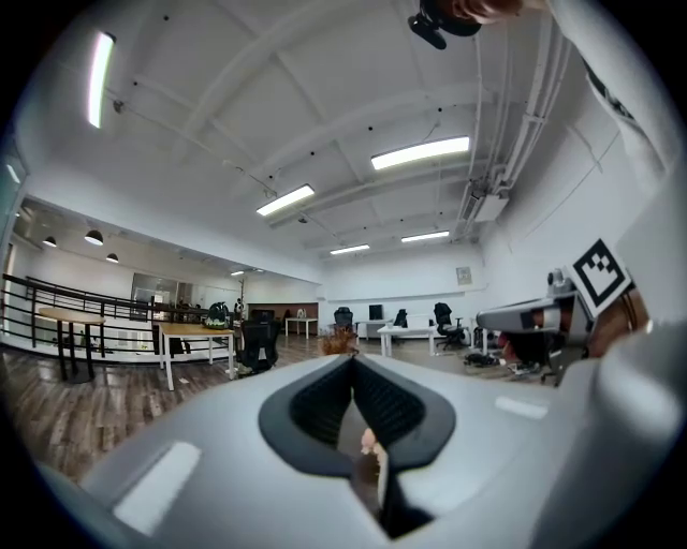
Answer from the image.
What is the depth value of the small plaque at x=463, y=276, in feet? 14.0 feet
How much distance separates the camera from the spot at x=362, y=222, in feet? 13.7 feet
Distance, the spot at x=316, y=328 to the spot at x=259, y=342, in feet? 14.1 feet
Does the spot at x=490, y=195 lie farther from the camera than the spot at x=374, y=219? no
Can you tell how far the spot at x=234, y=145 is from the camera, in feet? 6.3 feet
